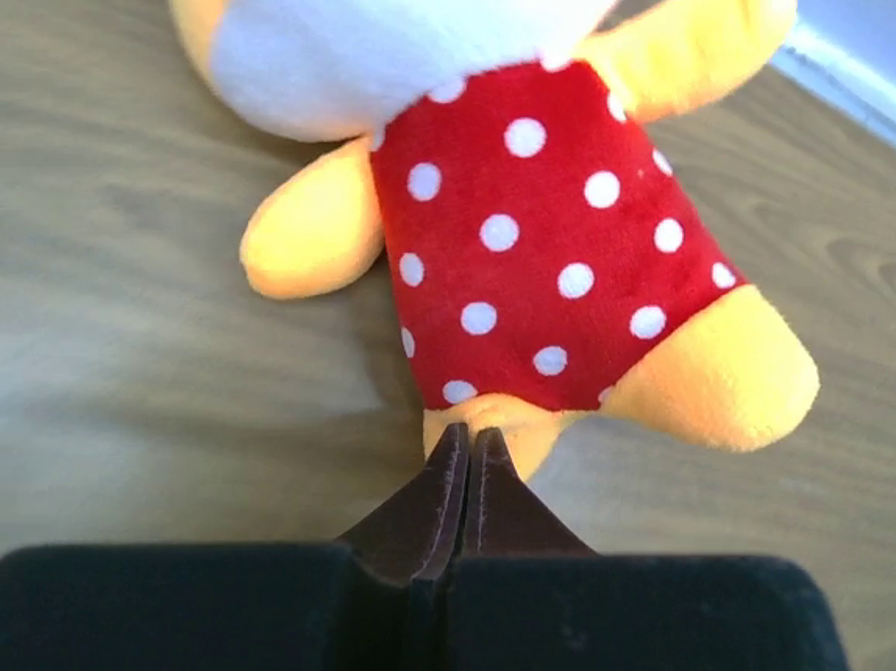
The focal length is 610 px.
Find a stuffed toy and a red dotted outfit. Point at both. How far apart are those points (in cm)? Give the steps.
Stuffed toy: at (565, 286), depth ≈ 13.1 cm
Red dotted outfit: at (551, 252), depth ≈ 13.0 cm
Gap in the image plane ≈ 0.8 cm
Depth gap = 13.1 − 13.0 = 0.1 cm
Total distance = √(gap in the image plane² + depth gap²) = √(0.8² + 0.1²) = 0.8 cm
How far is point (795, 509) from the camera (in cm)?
23.9
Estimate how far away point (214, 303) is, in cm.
15.2
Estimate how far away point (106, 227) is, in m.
0.14
